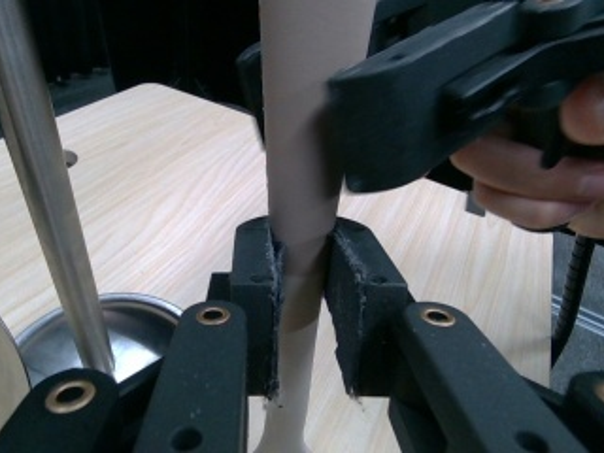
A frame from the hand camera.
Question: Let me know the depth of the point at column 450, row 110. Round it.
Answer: around 8 cm

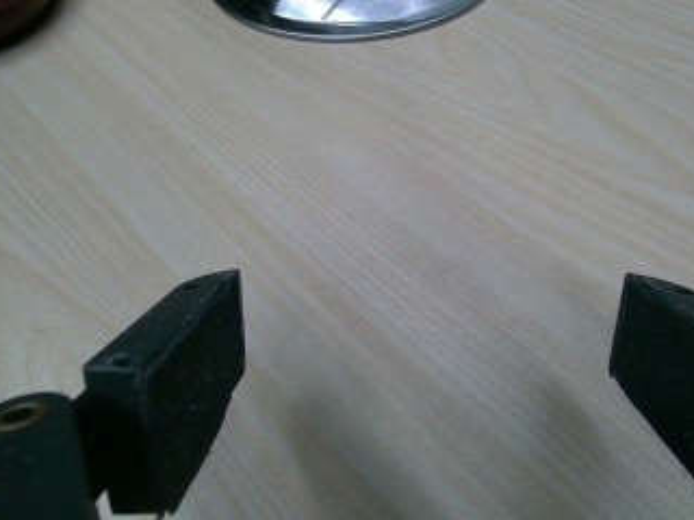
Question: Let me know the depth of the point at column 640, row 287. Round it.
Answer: around 8 cm

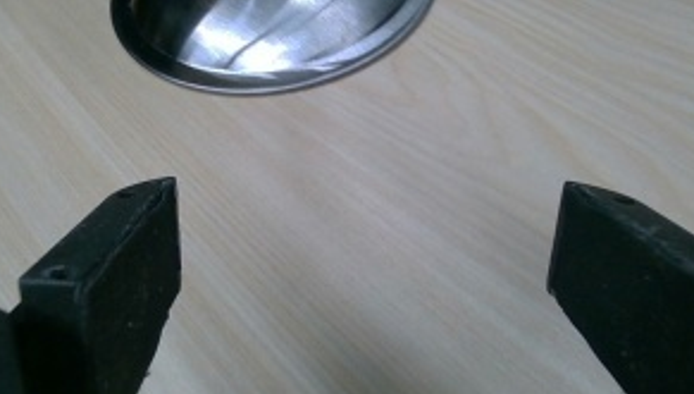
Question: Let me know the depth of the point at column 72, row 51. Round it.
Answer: around 21 cm

